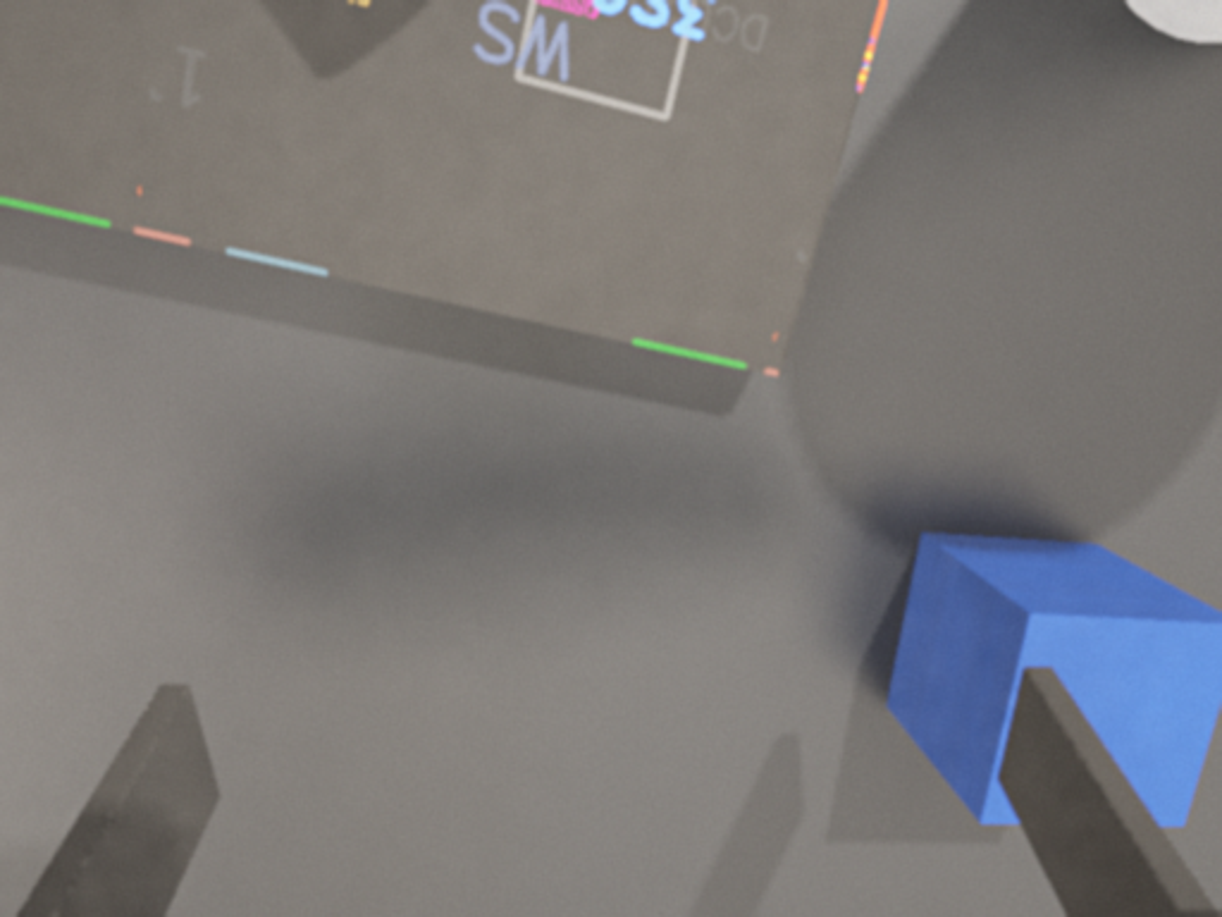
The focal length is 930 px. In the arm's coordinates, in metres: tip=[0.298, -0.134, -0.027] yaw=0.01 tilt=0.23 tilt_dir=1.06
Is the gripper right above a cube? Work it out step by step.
Cube: at (1075, 626)
Going straight down, the gripper lands at: (579, 607)
Error right in the image ≈ 0.070 m
Error up in the image ≈ 0.007 m, after correcting for the viewing angle (in raw pixels, the point is below the landing spot)
Image right, in the arm's axes = (cos(yaw), sin(yaw)) = (cos(0.01), sin(0.01)) = (1.000, 0.010)
Image up, in the arm's axes = (-sin(yaw), cos(yaw)) = (-0.010, 1.000)
Move = error right × image right + error up × image up = 0.070 × (1.000, 0.010) + 0.007 × (-0.010, 1.000) = (0.070, 0.008) m
New position = tip + move = (0.298, -0.134) + (0.070, 0.008) = (0.368, -0.126) m
Distance to move = √(0.070² + 0.008²) = 0.070 m
Lined up (within 0.02 m)? 0.070 ≥ 0.02, so no
